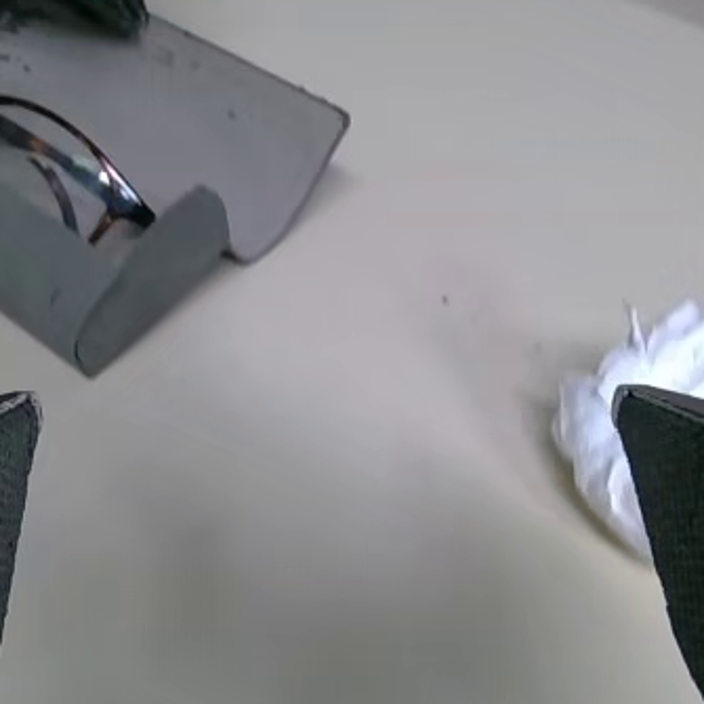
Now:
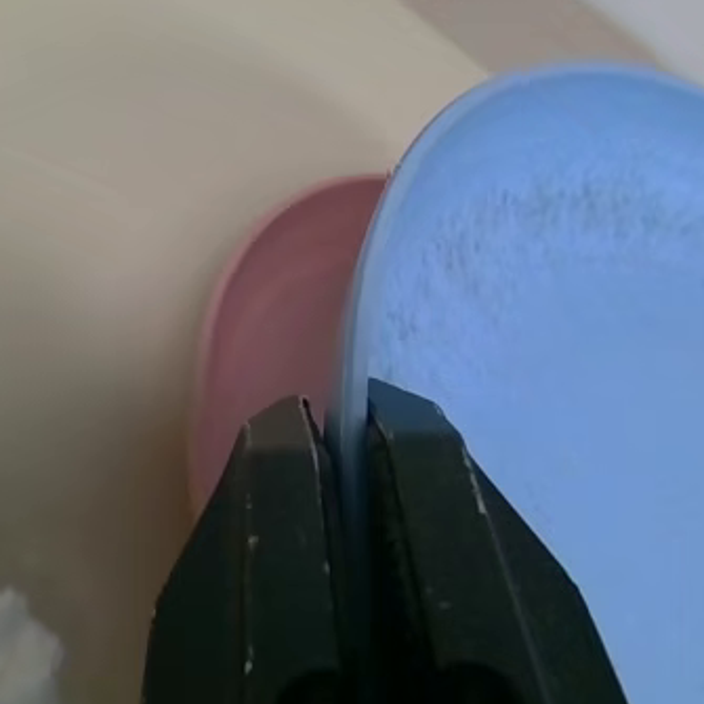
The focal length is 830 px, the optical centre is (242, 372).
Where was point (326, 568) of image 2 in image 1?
on the gripper
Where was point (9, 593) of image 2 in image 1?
out of view
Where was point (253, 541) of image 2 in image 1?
on the gripper
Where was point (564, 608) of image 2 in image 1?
on the gripper
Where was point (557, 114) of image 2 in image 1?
out of view
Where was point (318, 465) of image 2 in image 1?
on the gripper
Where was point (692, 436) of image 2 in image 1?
out of view
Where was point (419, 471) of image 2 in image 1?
on the gripper
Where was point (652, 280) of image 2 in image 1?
out of view
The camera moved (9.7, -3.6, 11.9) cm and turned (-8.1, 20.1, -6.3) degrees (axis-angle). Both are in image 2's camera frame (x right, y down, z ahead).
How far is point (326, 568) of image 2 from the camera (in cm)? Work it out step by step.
Match in image 1: it moves with the camera, so can't triangulate
Depth ≈ 6.5 cm
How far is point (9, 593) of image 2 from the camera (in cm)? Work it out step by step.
Match in image 1: out of view, so can't triangulate
Depth ≈ 13.9 cm
